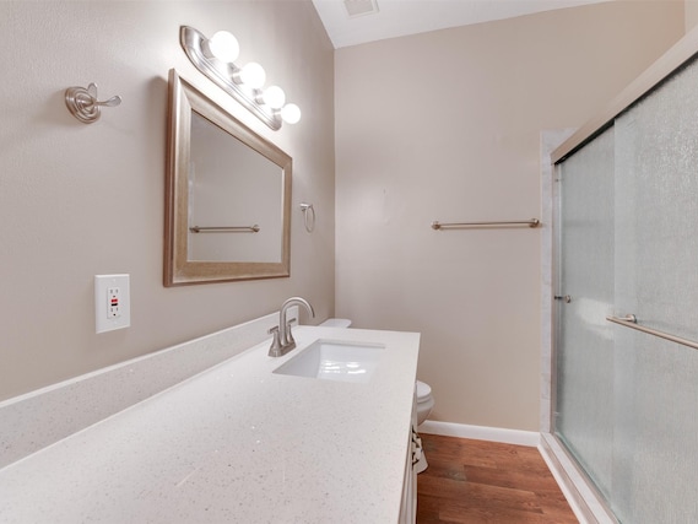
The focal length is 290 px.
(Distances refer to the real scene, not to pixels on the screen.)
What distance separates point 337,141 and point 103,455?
1982 millimetres

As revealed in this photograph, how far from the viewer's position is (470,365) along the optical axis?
1826mm

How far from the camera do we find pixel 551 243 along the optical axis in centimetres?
171

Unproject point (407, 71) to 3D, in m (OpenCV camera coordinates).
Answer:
(0.38, -1.24, 1.93)

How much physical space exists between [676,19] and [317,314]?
2.55m

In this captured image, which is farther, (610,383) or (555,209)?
(555,209)

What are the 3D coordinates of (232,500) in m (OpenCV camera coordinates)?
(-0.16, 0.32, 0.39)

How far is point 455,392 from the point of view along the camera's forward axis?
1.84 metres

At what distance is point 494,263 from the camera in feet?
5.89

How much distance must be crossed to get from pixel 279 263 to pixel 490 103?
1.60 meters

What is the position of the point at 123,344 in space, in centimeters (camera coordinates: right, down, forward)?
(-50, 18, 63)

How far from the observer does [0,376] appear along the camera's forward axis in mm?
445

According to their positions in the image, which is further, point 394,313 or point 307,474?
point 394,313

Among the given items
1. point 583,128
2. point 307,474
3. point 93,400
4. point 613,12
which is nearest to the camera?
point 307,474

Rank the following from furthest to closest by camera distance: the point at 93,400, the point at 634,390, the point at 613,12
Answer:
1. the point at 613,12
2. the point at 634,390
3. the point at 93,400

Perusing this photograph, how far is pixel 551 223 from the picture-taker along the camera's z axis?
1.71m

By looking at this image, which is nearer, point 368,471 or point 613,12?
point 368,471

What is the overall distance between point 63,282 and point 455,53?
7.35ft

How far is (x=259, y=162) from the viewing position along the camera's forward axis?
116 centimetres

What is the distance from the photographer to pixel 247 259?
1070 millimetres

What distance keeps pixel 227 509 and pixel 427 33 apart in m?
2.43

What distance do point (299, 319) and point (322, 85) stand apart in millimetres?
1436

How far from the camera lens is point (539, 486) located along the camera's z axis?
1431 mm
